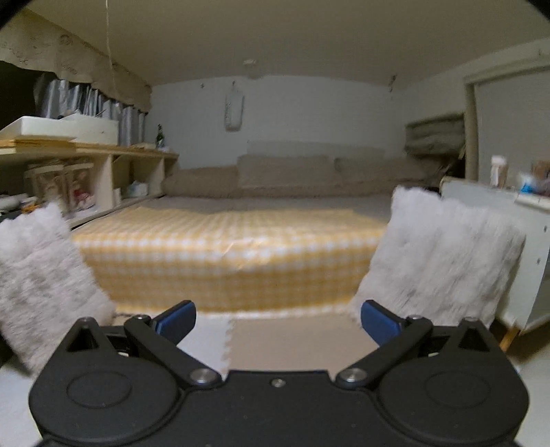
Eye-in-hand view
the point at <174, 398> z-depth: 44 mm
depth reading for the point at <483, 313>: 363 mm
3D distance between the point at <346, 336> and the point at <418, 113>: 2020 mm
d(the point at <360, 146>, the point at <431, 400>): 2256 mm
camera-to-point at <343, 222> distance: 810 mm
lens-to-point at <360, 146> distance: 2035 mm
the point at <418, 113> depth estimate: 1756 mm
